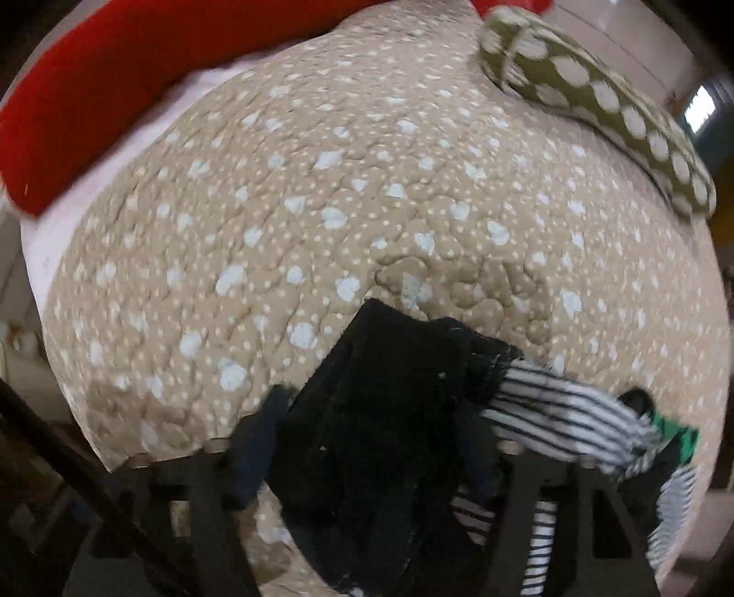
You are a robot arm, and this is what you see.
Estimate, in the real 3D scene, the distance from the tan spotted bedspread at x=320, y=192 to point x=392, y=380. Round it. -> 11 centimetres.
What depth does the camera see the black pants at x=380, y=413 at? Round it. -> 10 centimetres.
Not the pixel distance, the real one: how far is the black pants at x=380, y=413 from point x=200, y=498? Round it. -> 7 centimetres.
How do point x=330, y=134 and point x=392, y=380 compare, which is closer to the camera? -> Point x=392, y=380.
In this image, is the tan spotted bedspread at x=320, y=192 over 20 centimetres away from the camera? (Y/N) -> N.
